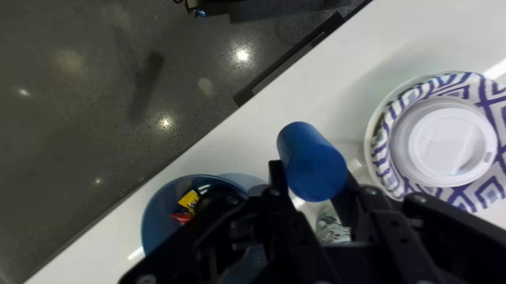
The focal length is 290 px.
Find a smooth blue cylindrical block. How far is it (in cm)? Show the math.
Pixel: (313, 161)
Edge pixels: (284, 168), (338, 152)
Span in the image = √((338 - 284)² + (168 - 152)²) = 56 px
Actual span ≈ 2.8 cm
Depth = focal length × actual span / span in the image = 290 × 2.8 / 56 = 14.5 cm
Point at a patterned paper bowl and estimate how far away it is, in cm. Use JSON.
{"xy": [464, 87], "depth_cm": 28.8}
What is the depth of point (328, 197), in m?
0.145
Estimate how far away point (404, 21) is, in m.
0.339
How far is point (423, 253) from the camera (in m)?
0.082
